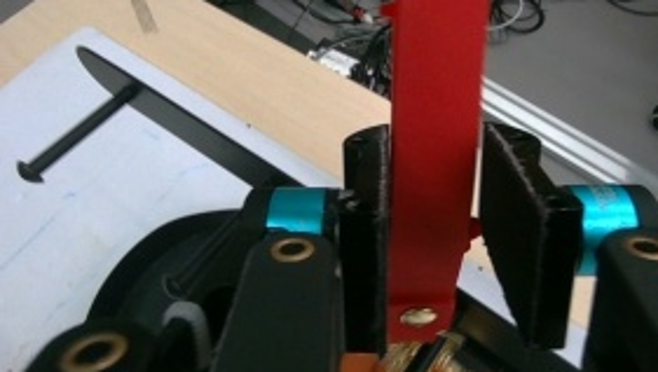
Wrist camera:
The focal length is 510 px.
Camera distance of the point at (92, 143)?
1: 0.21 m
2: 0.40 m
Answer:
2
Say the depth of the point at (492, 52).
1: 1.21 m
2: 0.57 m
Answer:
1
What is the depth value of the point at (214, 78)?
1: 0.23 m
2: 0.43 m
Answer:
2
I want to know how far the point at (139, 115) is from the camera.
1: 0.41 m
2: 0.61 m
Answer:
1
